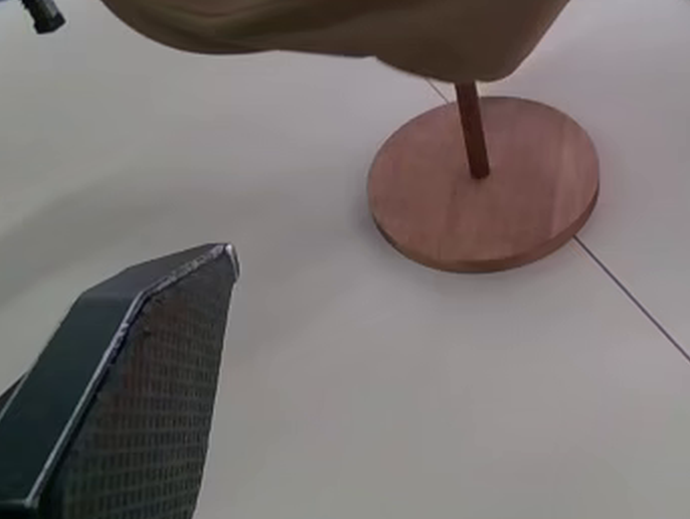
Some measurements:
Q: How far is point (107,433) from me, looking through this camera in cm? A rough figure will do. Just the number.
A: 7
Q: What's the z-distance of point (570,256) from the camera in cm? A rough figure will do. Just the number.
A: 44
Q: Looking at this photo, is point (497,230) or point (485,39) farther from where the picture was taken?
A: point (497,230)
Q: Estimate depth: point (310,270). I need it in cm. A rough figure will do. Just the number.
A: 47
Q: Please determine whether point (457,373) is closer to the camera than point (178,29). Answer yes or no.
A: No.
